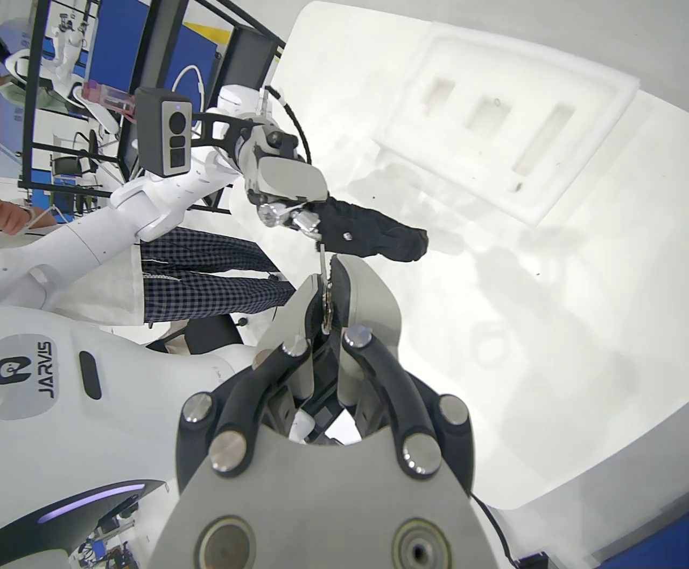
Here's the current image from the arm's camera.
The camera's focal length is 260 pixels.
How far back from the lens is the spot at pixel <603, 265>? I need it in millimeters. 315
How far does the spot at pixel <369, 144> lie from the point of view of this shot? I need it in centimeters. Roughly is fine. 52
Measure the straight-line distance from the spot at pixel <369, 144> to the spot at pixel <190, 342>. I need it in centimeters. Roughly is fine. 134
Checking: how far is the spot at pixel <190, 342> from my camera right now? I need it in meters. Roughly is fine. 1.35
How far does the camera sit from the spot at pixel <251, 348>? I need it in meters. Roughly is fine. 0.62
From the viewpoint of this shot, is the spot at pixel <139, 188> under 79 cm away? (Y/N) Y
